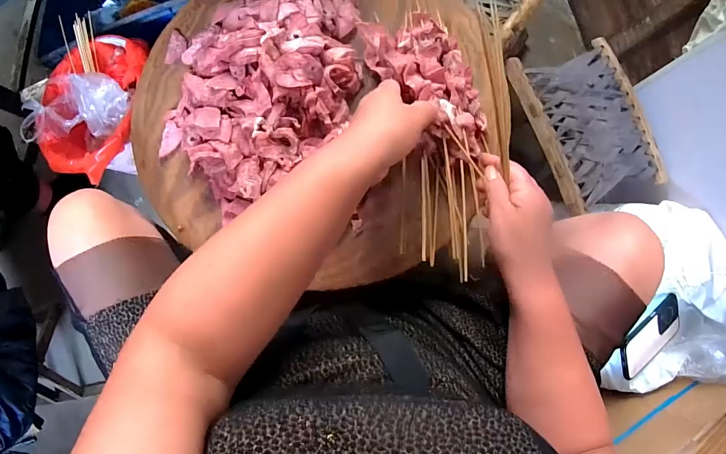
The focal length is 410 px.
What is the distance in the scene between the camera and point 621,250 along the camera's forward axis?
0.36 m

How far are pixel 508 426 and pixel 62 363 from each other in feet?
3.46

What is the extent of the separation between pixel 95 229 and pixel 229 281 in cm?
21.3

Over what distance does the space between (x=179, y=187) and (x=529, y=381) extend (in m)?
0.44

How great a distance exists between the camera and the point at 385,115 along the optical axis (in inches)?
13.00

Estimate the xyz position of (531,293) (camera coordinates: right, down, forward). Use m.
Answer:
(0.152, 0.057, 0.341)

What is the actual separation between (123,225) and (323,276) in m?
0.23

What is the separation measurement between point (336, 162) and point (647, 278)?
0.33m

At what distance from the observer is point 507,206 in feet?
1.18

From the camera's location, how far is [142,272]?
0.38 m

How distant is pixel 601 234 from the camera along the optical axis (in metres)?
0.38

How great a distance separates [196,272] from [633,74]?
96.0 centimetres

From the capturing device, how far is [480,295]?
44.9 cm

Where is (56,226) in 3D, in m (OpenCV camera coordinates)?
(-0.325, -0.007, 0.347)

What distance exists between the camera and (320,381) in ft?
1.03

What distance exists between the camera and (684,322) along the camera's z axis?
0.57 meters

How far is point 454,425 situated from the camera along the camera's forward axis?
229 millimetres

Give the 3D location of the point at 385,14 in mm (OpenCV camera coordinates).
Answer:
(31, -274, 475)
